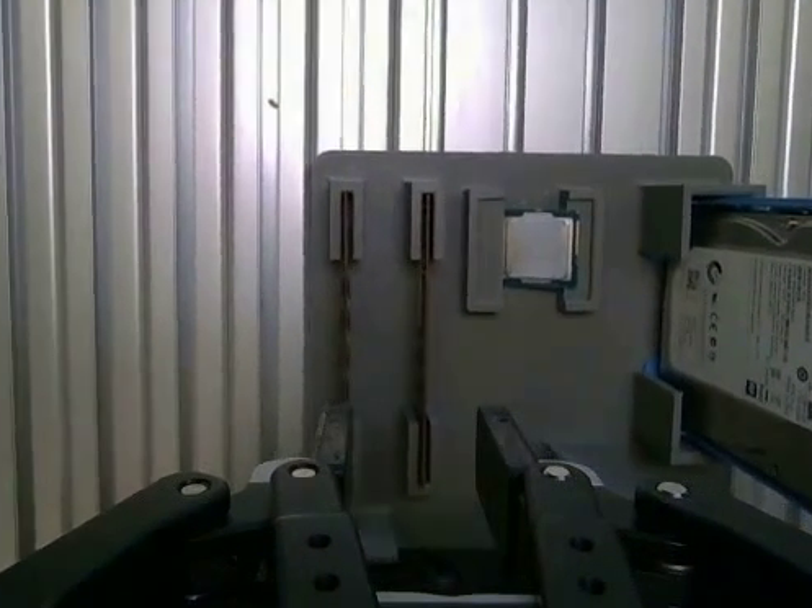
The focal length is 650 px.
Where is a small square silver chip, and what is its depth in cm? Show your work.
Location: (543, 247)
Endpoints: (540, 213), (540, 283)
Span in the image = 283 - 213 = 70 px
Real span ≈ 3.3 cm
Depth = focal length * real span / span in the image = 650 * 3.3 / 70 = 30.6 cm
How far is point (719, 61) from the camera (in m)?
0.32
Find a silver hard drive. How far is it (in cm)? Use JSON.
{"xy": [776, 330], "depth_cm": 23.6}
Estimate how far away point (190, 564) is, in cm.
10.1
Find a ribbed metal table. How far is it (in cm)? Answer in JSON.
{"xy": [141, 177], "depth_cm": 30.7}
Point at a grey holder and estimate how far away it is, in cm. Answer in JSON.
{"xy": [597, 391], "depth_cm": 31.9}
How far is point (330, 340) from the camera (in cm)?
30.9
